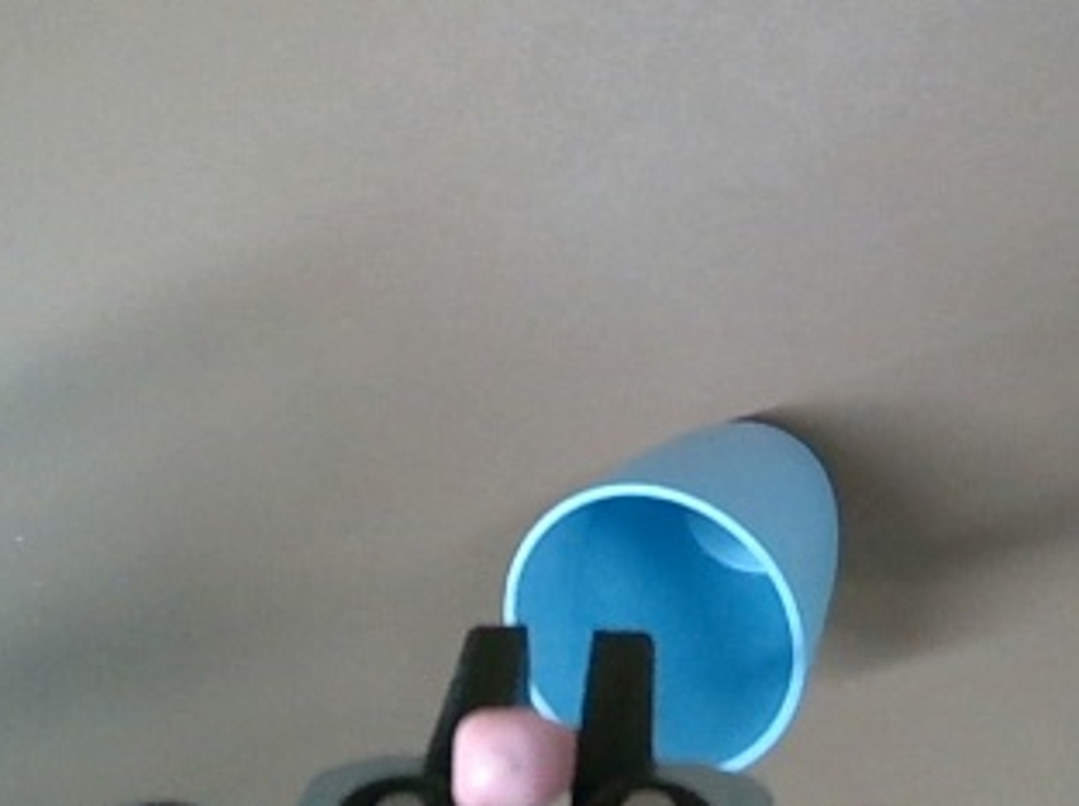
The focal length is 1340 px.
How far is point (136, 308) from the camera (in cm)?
51.0
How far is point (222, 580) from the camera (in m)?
0.52
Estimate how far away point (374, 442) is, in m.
0.49
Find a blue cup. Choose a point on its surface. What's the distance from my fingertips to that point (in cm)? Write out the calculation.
Where the fingertips would meet: pixel (565, 714), depth ~ 16.4 cm
Blue cup: pixel (701, 549), depth ~ 41.9 cm
Ahead = object depth - fingertip depth = 41.9 - 16.4 = 25.5 cm
Right of the fingertips ~ 2.6 cm
Down from the fingertips ~ 4.1 cm
Total distance = sqrt(ahead**2 + right**2 + down**2) = sqrt(25.5**2 + 2.6**2 + 4.1**2) = 26.0 cm
